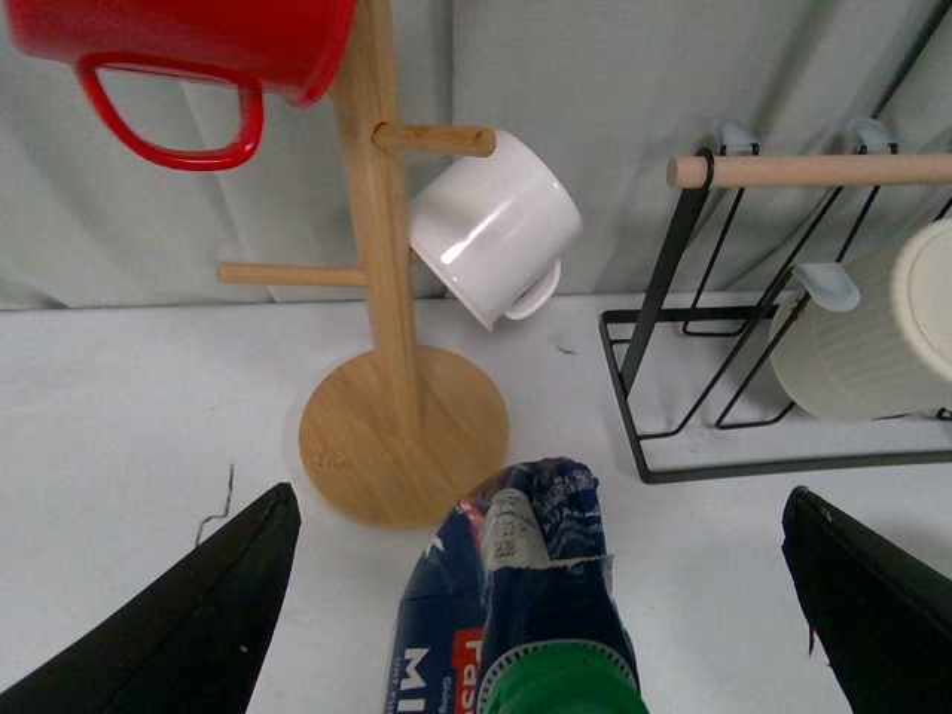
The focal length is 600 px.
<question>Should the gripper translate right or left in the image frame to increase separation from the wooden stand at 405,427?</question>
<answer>right</answer>
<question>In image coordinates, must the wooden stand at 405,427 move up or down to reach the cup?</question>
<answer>up</answer>
